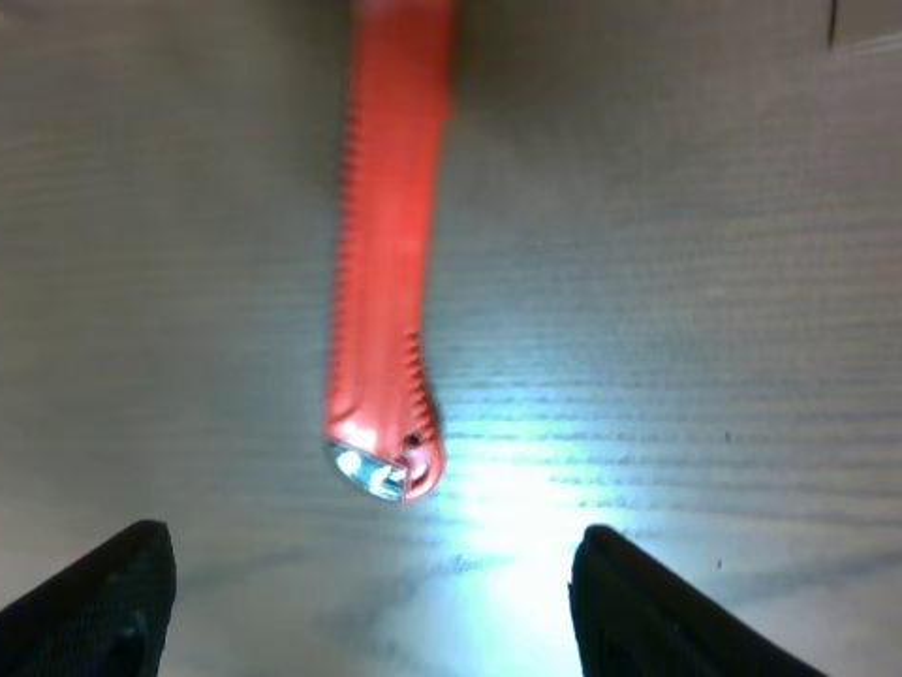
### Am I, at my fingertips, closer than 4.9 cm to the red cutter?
no

